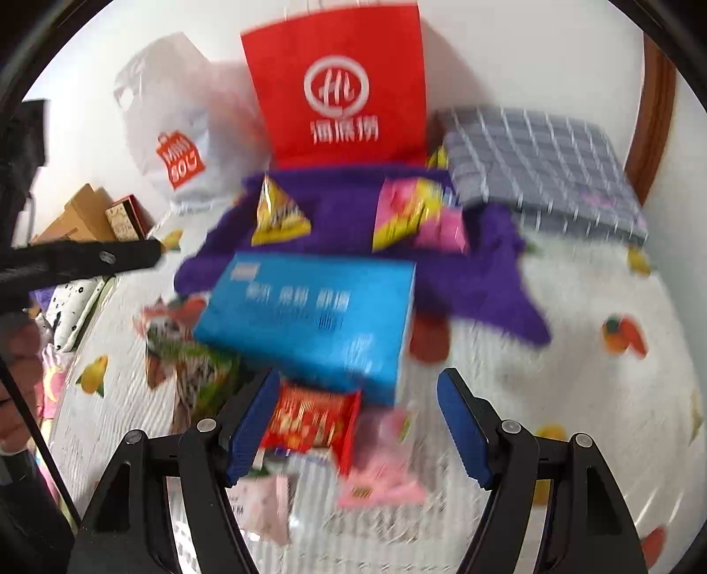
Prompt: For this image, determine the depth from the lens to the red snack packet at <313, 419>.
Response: 147 millimetres

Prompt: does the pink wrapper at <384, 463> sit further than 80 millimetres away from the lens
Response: Yep

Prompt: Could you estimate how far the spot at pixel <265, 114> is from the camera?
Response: 303 millimetres

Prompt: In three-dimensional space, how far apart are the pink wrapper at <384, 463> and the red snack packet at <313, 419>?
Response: 51 millimetres

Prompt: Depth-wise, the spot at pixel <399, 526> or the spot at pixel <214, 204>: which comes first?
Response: The spot at pixel <399, 526>

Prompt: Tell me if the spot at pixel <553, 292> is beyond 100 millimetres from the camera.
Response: Yep

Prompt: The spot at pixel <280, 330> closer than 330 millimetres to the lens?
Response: Yep

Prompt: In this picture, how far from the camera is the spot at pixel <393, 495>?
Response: 132 millimetres

